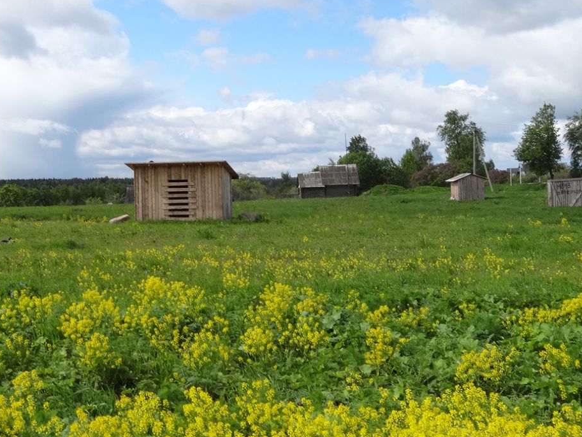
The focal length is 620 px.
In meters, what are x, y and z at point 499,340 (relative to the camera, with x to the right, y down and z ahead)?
(2.46, 1.45, 7.47)

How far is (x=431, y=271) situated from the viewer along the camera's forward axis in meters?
11.7

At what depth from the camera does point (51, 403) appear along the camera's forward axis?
6092 millimetres

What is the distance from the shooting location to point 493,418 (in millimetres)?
4653

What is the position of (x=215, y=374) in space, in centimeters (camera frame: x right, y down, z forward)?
(-83, 172, 673)

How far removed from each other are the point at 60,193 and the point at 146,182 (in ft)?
149

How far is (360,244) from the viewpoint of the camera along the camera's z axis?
16.5 metres

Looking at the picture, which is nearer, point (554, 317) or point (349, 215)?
point (554, 317)

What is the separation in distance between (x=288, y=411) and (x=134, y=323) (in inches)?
126

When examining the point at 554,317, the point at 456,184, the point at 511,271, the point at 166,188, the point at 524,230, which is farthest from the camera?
the point at 456,184

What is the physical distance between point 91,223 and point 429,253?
15.5 m

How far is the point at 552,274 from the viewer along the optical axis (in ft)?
35.8

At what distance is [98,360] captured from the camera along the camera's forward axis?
22.3ft

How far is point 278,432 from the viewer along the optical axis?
4825 millimetres

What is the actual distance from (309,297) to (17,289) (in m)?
4.99

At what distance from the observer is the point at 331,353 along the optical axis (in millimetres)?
7167

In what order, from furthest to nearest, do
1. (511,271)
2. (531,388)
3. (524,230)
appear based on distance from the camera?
(524,230)
(511,271)
(531,388)

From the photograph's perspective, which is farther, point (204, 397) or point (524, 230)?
point (524, 230)

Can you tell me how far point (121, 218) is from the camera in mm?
26333

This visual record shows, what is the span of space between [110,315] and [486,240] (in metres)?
11.2

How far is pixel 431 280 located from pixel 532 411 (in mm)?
4910

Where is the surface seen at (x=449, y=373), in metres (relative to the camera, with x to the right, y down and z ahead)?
(1.64, 1.62, 6.50)

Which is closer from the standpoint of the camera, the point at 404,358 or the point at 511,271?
the point at 404,358
